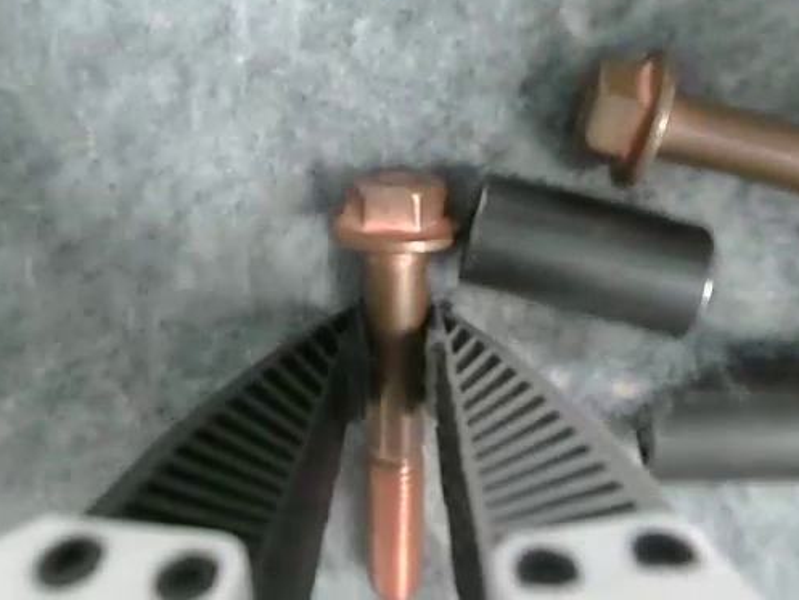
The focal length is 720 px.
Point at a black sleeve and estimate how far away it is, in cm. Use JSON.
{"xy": [585, 256], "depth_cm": 10.2}
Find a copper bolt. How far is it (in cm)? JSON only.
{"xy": [391, 391], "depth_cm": 11.1}
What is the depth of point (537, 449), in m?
0.092
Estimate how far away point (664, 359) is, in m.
0.117
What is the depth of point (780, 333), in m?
0.113
